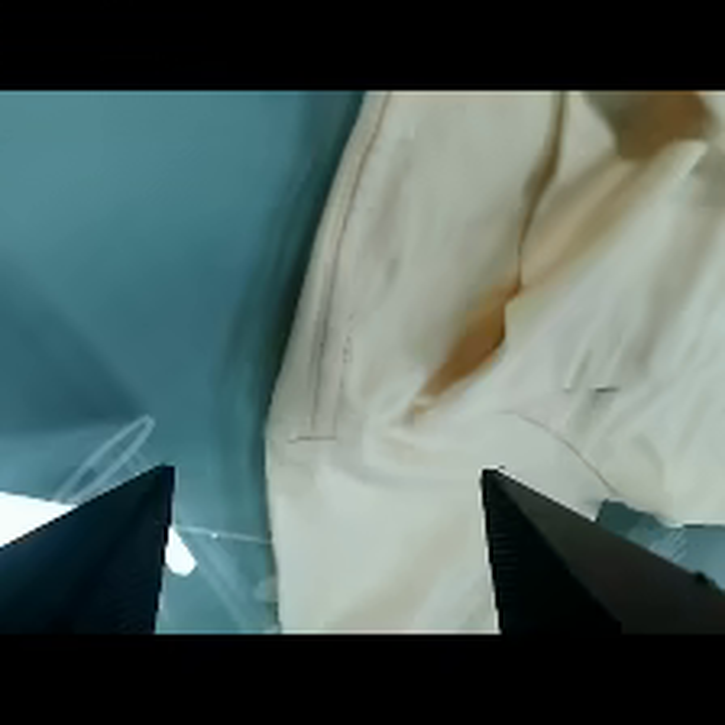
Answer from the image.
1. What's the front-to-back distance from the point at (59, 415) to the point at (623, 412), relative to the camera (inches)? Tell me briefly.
6.9 in farther.
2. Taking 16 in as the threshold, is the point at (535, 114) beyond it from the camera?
no
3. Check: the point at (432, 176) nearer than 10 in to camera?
yes
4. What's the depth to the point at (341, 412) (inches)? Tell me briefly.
About 8.8 in from the camera.
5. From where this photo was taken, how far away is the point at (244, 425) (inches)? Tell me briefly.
About 7.9 in.
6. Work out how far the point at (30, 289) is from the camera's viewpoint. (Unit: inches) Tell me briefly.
Roughly 5.8 in from the viewpoint.
